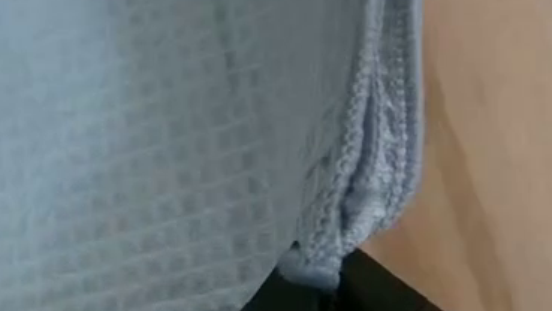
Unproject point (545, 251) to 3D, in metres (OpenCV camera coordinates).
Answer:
(0.068, 0.024, 0.121)

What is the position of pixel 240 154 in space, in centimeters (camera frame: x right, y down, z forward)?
(-1.0, 0.0, 13.8)

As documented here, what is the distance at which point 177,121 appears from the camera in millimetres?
147

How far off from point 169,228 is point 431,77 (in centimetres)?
8.6

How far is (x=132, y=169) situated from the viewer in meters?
0.15

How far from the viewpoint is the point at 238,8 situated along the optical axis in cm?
14.4

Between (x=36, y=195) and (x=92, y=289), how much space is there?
3.6 centimetres

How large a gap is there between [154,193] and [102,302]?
0.04 meters

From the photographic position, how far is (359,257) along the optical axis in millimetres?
94

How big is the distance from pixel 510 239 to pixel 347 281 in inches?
2.46

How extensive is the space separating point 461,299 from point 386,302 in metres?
0.06

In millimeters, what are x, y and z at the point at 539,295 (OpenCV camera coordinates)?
(66, 35, 119)

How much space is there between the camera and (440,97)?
0.13 metres

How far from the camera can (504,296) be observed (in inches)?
4.79

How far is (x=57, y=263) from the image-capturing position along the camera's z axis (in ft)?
0.48

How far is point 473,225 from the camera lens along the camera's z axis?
0.12 metres

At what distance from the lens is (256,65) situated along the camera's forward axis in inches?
5.48

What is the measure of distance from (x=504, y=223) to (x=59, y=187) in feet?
0.43
